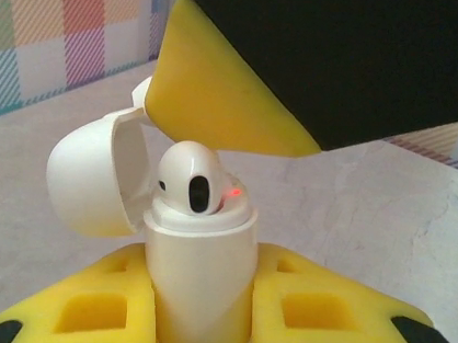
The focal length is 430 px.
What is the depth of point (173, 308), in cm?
7.0
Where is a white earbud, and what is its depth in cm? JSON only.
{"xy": [191, 180], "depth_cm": 7.0}
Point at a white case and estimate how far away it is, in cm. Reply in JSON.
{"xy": [196, 284], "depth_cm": 6.8}
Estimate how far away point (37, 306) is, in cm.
6.4
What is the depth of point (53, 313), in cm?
6.2
